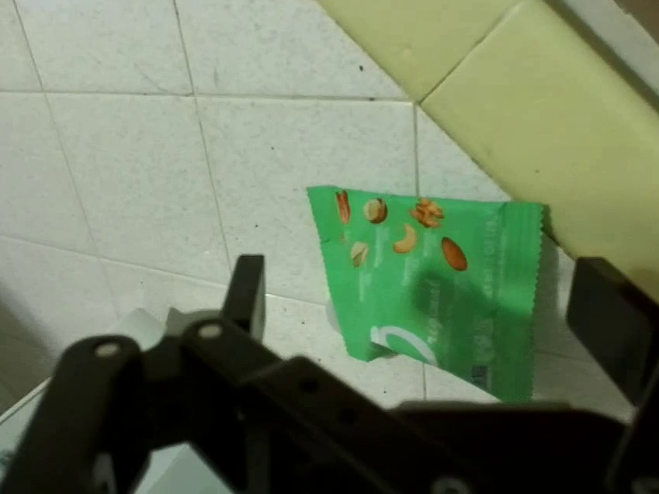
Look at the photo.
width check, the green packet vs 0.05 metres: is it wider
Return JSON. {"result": true}
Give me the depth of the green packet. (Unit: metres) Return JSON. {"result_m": 0.232}
